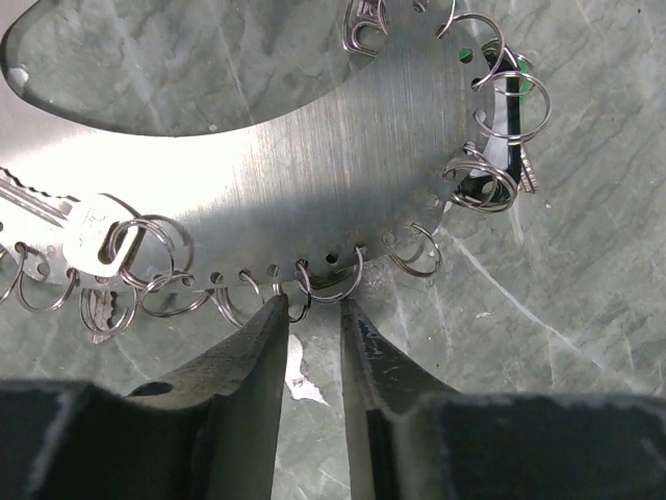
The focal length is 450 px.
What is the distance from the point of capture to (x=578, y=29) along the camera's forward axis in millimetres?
144

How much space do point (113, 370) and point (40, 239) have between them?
5.5 cm

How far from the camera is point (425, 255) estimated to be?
6.39 inches

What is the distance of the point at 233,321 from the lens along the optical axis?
165mm

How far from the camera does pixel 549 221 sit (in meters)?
0.162

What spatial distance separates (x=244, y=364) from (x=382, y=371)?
0.027 meters

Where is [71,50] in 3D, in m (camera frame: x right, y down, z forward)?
(-0.080, -0.061, 0.136)

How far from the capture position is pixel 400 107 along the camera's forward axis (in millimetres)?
142

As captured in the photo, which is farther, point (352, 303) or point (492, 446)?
point (352, 303)

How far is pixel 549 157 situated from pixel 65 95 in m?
0.161

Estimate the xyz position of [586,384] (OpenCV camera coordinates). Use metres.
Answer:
(0.104, 0.056, 0.183)

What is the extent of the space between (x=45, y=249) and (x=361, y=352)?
116 mm

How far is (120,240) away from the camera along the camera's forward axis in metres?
0.147

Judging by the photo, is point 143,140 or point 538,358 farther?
point 538,358

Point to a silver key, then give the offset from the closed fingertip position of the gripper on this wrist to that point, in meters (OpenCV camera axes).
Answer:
[50,208], offset (-0.086, -0.032, -0.004)

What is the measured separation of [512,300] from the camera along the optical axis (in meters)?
0.170

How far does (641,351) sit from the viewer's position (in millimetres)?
180

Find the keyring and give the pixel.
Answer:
(237, 156)

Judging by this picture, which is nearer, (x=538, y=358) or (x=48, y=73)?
(x=48, y=73)
